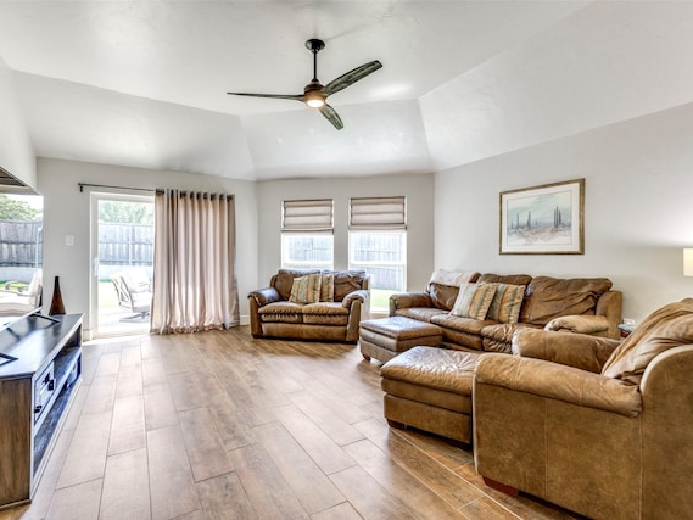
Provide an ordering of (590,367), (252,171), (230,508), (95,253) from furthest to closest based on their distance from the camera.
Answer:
(252,171), (95,253), (590,367), (230,508)

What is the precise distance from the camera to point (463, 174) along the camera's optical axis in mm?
4942

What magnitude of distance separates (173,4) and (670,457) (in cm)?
360

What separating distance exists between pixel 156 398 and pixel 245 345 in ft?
5.29

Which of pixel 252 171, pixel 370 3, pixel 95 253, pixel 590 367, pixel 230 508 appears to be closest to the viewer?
pixel 230 508

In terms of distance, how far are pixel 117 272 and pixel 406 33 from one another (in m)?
4.63

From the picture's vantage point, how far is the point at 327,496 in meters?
1.67

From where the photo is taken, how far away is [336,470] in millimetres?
1857

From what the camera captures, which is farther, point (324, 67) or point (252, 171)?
point (252, 171)

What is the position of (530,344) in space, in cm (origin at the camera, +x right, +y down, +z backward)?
(116, 53, -223)

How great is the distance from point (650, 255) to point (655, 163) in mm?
820

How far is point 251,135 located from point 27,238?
306 centimetres

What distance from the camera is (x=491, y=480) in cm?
174

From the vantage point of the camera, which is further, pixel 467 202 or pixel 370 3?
pixel 467 202

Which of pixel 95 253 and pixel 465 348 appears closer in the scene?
pixel 465 348

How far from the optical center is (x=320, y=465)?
6.23 ft

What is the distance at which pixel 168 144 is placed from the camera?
4.55 metres

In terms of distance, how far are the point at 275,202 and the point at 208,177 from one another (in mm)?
1104

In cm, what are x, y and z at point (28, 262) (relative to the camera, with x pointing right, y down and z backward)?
(-240, 2, -251)

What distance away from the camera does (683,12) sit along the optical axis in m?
2.48

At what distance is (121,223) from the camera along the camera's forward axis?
4759 mm

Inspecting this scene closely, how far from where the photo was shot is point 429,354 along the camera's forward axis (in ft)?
8.26

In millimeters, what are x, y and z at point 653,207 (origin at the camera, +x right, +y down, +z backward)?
(2766, -475, -3238)
